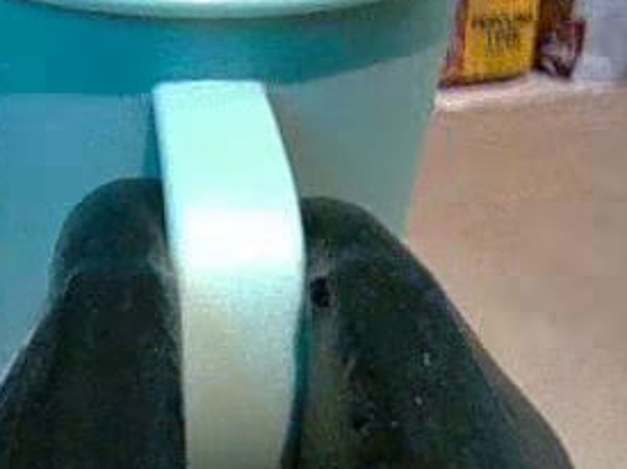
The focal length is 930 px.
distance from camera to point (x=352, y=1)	10 cm
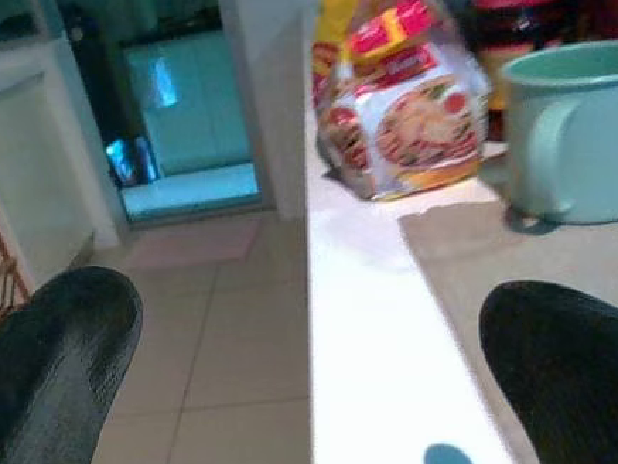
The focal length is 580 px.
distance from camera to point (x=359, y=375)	24 cm
